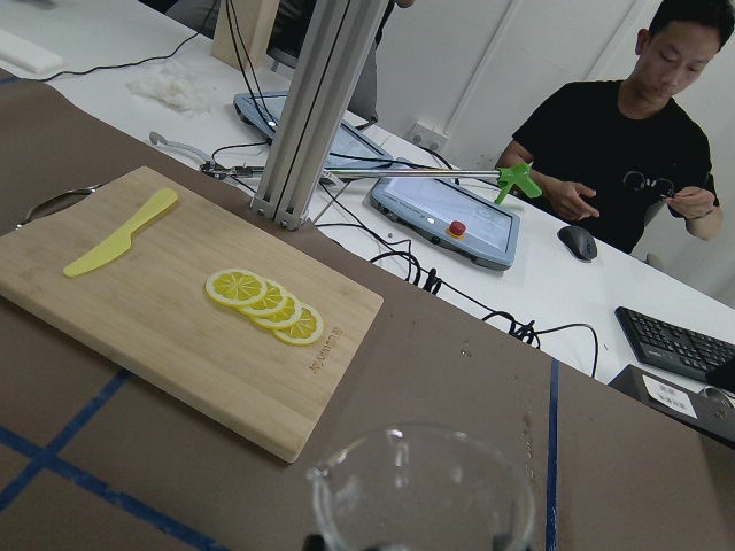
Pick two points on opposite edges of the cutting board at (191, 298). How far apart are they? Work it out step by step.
Real span ≈ 32.6 cm
Edges: (45, 217), (338, 381)
Span in pixels = sqrt((338 - 45)^2 + (381 - 217)^2) = 336 px
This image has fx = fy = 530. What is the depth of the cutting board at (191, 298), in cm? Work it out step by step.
Depth = focal length * real span / span in pixels = 530 * 32.6 / 336 = 51.4 cm
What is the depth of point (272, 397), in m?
0.459
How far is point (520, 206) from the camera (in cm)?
127.8
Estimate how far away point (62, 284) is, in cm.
46.4
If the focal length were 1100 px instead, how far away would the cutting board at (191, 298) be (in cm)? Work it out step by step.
Depth = focal length * real span / span in pixels = 1100 * 32.6 / 336 = 106.7 cm
